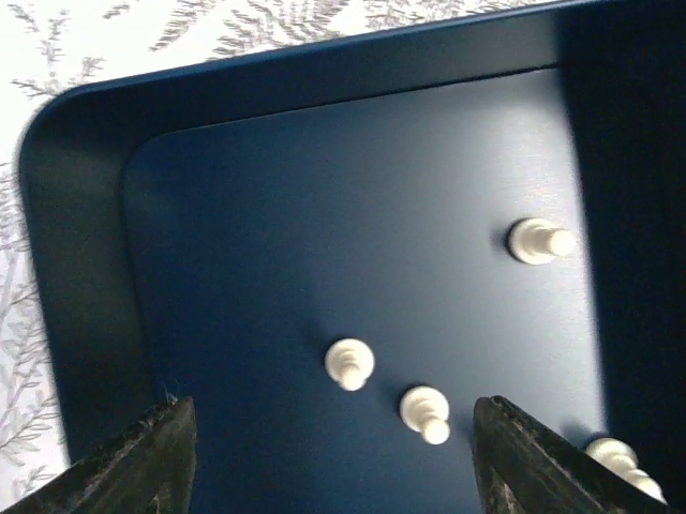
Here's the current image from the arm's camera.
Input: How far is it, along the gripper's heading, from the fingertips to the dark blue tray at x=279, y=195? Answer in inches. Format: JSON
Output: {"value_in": 3.2}
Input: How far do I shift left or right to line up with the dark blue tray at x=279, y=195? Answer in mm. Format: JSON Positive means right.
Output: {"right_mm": -18}
